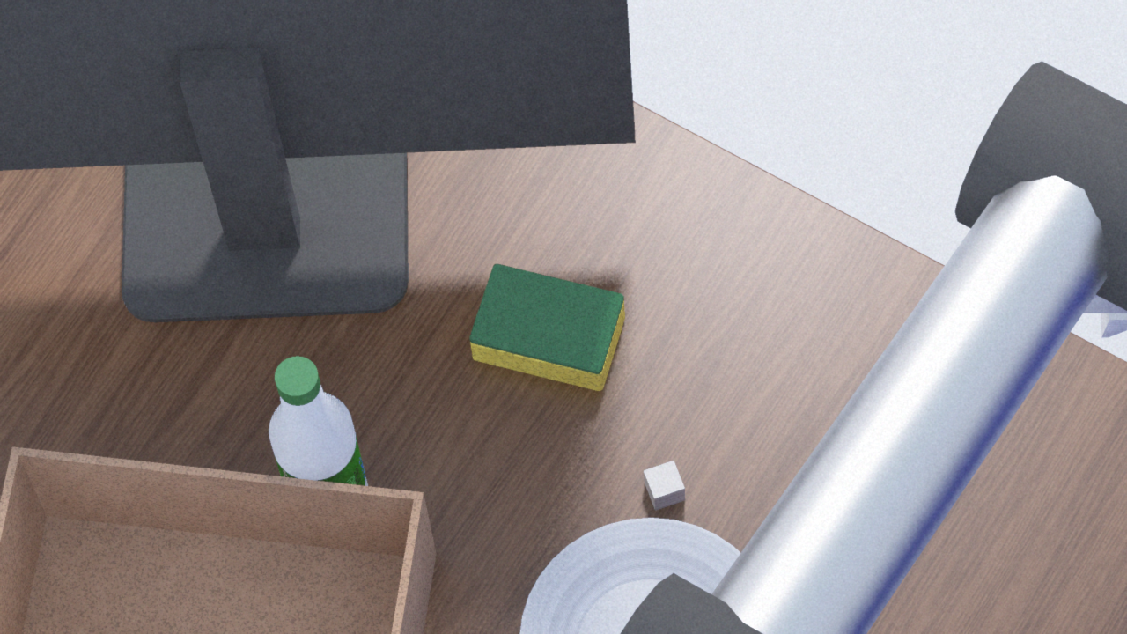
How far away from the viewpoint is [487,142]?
2.72 meters

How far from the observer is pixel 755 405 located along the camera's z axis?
275.0 centimetres

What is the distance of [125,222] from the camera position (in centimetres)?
282.9

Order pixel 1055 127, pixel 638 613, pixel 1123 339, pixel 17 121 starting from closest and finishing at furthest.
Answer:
pixel 638 613, pixel 1055 127, pixel 17 121, pixel 1123 339

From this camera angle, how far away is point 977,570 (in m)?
2.69

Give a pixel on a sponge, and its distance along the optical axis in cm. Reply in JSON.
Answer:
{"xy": [548, 327], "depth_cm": 274.4}

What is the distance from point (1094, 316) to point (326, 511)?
1.08m

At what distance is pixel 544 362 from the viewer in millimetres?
2740

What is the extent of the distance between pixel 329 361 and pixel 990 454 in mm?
503

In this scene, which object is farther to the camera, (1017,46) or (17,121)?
(1017,46)

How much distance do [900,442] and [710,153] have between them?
0.85 m

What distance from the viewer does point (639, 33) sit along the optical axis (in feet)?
11.90

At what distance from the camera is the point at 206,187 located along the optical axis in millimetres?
2838

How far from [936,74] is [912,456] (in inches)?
63.86

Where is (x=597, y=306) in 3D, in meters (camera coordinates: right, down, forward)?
(0.025, -0.008, 2.749)

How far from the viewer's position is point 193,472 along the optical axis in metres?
2.62

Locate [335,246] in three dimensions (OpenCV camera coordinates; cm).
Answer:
(-17.5, -5.4, 281.2)

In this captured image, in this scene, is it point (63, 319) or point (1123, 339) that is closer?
point (63, 319)

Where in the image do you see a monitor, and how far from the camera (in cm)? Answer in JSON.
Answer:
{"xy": [293, 128], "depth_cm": 269.2}
